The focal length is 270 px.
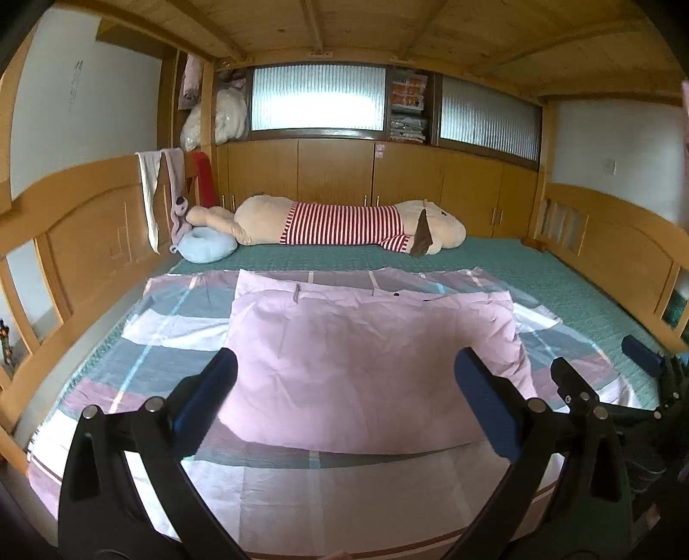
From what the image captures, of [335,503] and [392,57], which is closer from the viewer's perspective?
[335,503]

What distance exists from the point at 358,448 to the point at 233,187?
1389mm

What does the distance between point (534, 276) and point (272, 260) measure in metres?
1.16

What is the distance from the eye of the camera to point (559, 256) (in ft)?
3.90

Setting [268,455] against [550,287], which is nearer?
[268,455]

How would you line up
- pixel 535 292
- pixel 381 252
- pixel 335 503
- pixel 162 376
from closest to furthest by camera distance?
pixel 335 503 < pixel 162 376 < pixel 535 292 < pixel 381 252

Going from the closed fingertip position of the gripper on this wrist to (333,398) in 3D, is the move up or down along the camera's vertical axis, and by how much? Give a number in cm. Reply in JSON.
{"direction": "down", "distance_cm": 13.5}

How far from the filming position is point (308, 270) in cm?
95.4

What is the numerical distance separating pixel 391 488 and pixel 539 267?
1278 millimetres

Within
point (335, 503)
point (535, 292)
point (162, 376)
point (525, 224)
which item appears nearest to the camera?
point (335, 503)

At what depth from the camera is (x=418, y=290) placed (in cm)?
82.1

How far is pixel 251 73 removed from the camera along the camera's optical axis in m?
1.09

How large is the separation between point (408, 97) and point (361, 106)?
16.03 inches

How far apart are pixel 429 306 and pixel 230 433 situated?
0.41 m

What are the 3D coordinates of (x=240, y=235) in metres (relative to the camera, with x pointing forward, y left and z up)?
(1.107, 0.467, 0.179)

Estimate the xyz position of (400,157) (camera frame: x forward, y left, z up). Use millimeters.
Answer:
(1279, -293, 619)

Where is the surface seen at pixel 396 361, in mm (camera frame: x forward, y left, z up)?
(379, -78, -129)

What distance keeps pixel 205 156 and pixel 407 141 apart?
109.1cm

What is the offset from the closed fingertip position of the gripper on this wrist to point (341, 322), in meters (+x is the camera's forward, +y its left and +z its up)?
(0.294, 0.006, -0.042)

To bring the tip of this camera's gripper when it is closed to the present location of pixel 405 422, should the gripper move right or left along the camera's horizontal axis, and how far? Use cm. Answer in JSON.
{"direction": "right", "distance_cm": 8.8}

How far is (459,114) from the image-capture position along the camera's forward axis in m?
1.23

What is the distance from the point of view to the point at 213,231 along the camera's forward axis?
40.76 inches

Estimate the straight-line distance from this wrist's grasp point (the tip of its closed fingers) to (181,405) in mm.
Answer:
84

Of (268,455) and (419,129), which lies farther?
(419,129)

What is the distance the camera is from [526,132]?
123.8 centimetres

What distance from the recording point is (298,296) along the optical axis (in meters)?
0.47

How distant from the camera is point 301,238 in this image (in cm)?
115.9
